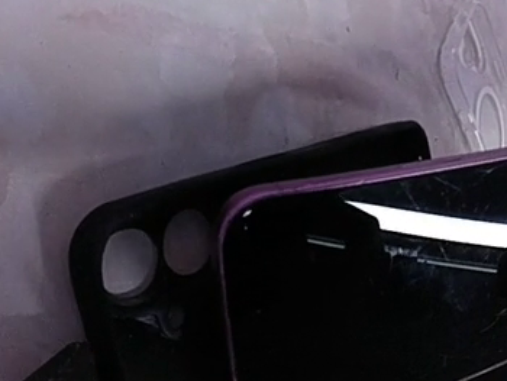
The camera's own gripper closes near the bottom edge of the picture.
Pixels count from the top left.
- Must the end effector translate rightward to align with the phone at <367, 303>?
- yes
- fingertips to the phone at <367, 303>, forward component along the gripper's pointing direction only?
- around 0.9in
